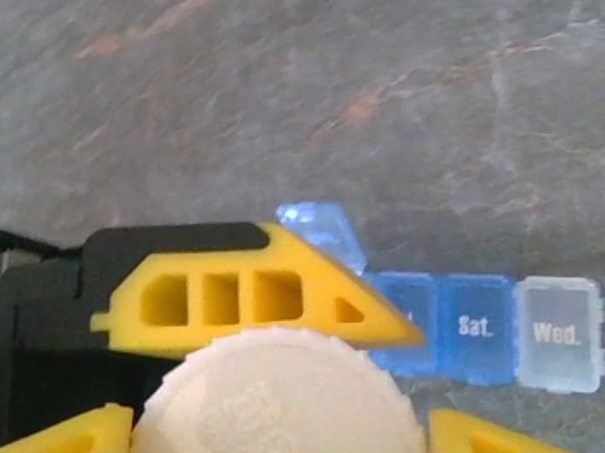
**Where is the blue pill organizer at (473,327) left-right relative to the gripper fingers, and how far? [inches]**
2.8 inches to the right

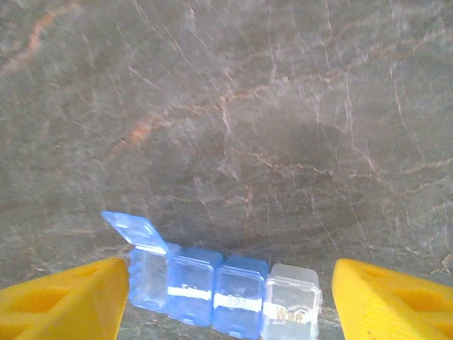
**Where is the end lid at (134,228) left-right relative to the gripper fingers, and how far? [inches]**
2.0 inches to the left

